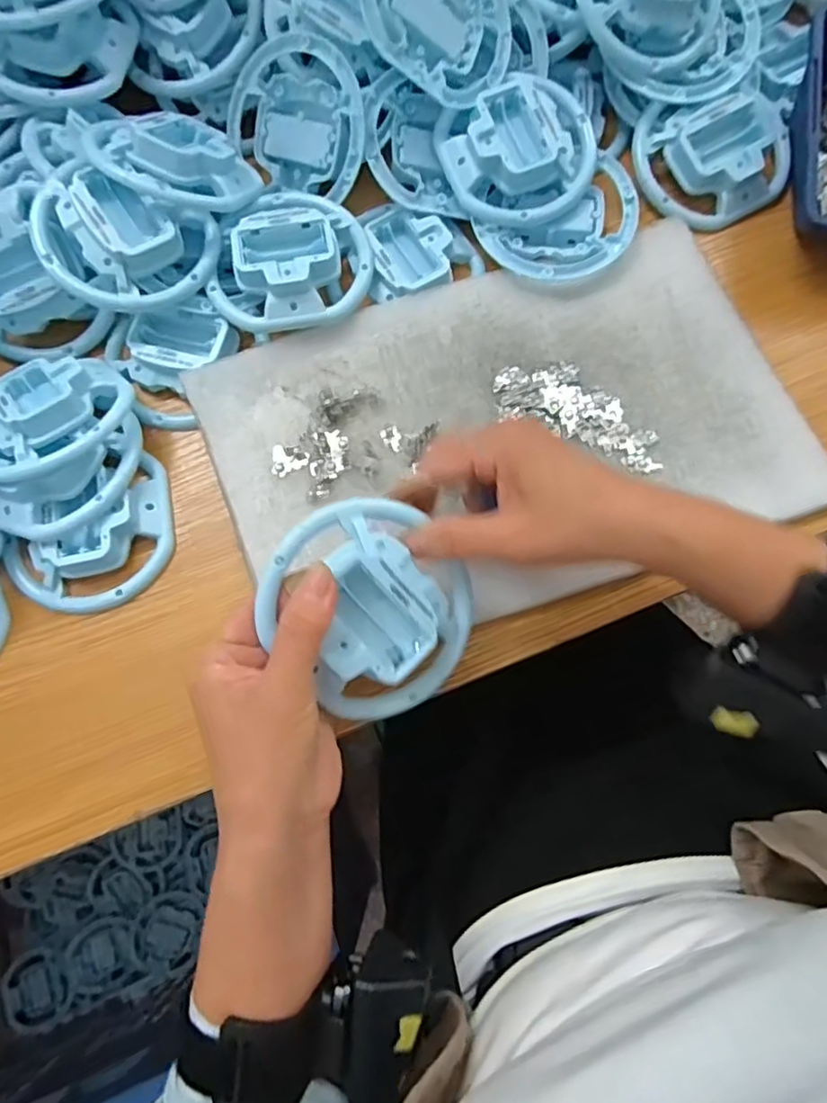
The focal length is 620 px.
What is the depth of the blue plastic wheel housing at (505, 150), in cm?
39.9
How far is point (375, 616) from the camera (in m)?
0.283
